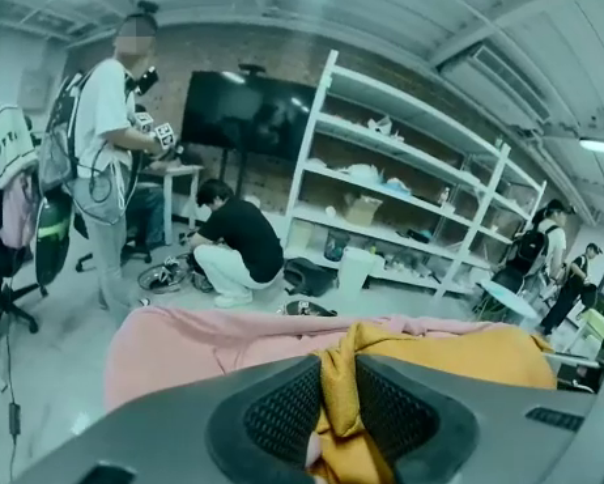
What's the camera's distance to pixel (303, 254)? 194.8 centimeters
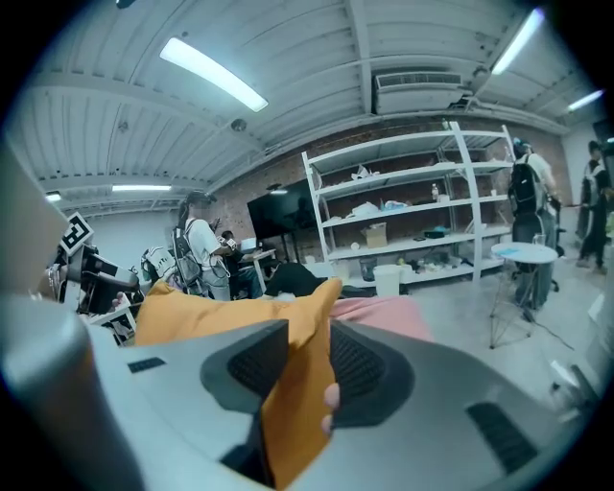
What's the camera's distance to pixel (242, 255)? 204.2 centimeters
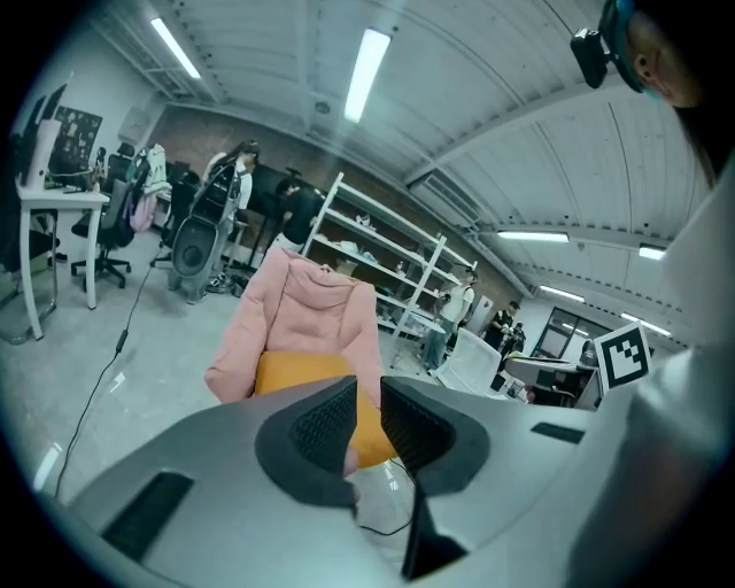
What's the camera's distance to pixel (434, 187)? 250.2 centimeters
